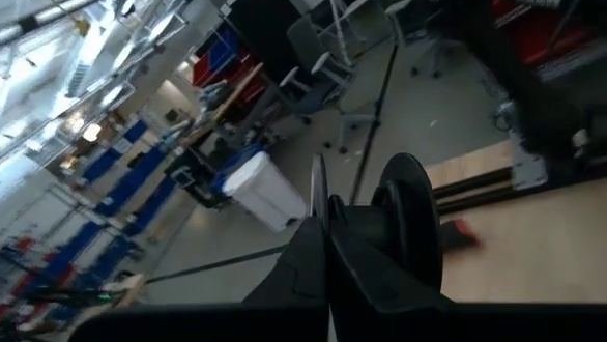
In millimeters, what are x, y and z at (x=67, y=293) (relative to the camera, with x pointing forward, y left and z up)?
(2413, 1735, -904)

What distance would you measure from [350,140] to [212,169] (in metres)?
1.722

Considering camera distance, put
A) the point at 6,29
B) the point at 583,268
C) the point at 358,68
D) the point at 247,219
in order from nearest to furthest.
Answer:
the point at 583,268 < the point at 6,29 < the point at 247,219 < the point at 358,68

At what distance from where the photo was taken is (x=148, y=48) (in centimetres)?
553.7

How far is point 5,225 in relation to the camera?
4339mm

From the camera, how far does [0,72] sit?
13.407ft

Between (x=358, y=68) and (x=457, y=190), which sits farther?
(x=358, y=68)

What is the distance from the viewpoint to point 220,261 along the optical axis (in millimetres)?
3399

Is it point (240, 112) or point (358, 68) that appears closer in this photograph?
point (240, 112)

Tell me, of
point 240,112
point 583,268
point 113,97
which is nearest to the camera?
point 583,268

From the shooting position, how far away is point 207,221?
4588 millimetres

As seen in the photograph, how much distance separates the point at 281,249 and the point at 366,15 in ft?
13.141

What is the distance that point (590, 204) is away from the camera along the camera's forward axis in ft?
1.815

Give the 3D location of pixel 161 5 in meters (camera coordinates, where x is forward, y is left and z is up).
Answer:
(5.325, 2.269, 2.629)

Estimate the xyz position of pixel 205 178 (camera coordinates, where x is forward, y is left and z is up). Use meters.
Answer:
(4.193, 1.228, -0.099)

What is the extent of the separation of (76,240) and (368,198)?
14.673ft

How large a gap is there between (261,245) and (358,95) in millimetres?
2029

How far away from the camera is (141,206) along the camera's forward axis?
5.396m

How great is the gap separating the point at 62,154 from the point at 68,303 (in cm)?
340.8

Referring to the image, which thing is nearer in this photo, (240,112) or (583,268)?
(583,268)

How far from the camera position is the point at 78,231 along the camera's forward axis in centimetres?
480.7

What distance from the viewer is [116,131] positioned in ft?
17.884

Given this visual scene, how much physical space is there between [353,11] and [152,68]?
11.161 feet
